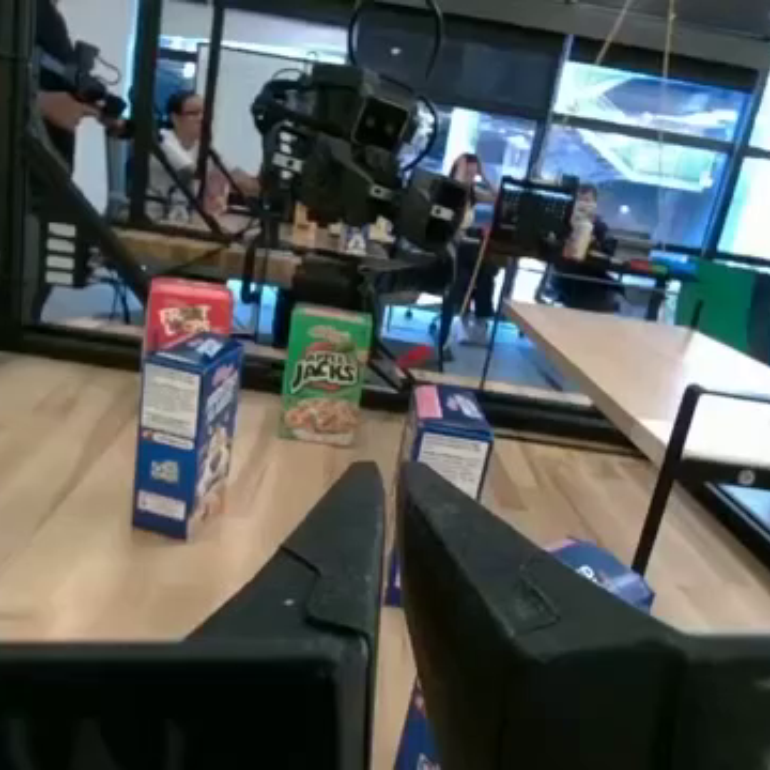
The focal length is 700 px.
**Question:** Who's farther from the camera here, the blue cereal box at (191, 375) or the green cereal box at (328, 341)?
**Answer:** the green cereal box

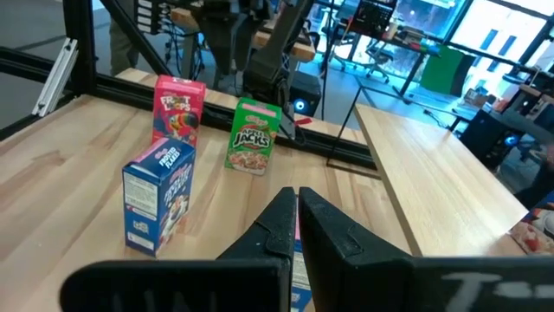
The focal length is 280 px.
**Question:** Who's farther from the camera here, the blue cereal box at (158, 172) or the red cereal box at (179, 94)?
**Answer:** the red cereal box

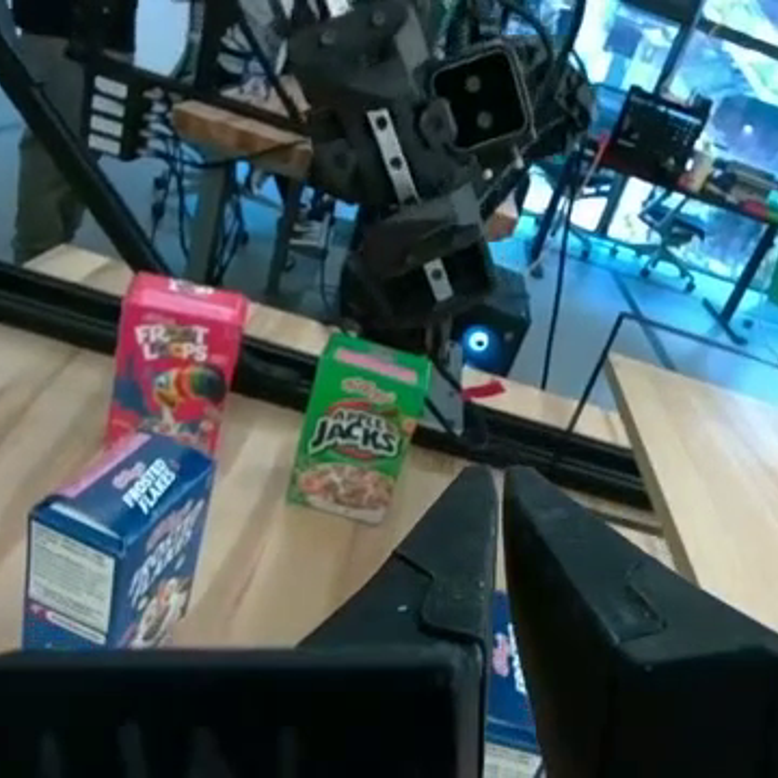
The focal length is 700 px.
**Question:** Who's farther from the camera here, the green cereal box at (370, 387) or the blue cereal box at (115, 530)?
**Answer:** the green cereal box

